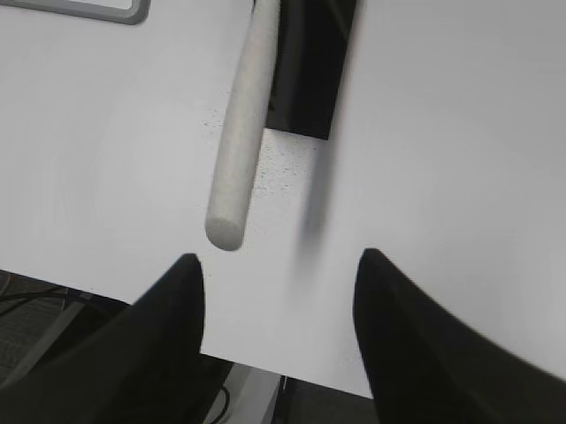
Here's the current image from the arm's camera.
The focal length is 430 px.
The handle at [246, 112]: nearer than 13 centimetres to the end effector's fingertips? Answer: Yes.
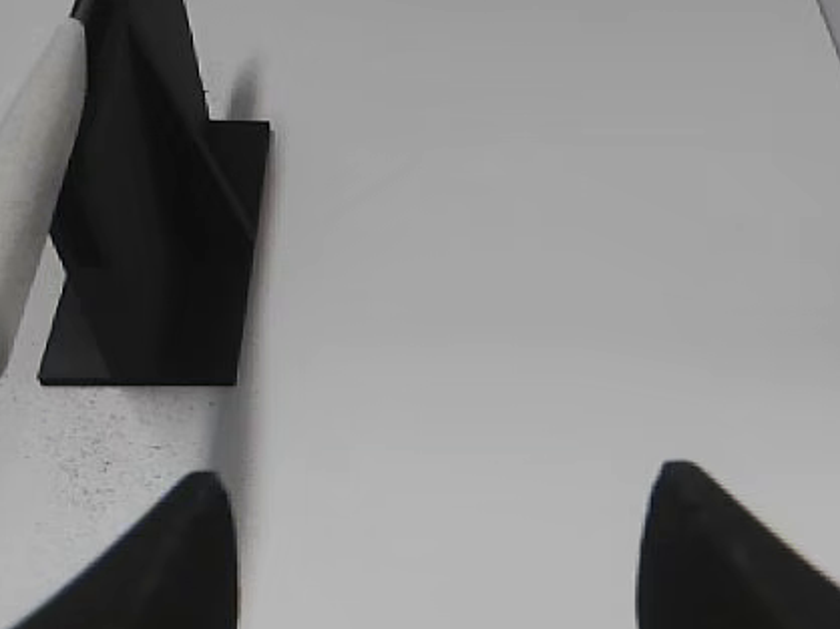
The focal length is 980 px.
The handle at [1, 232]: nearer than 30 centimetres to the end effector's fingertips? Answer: Yes.
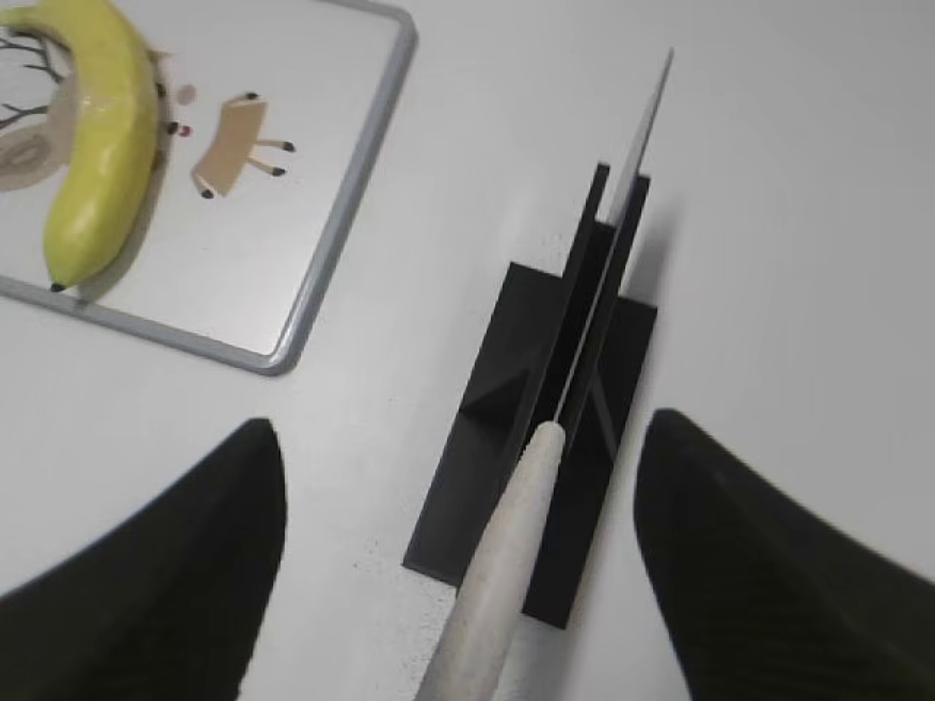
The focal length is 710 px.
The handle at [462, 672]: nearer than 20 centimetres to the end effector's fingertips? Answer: Yes.
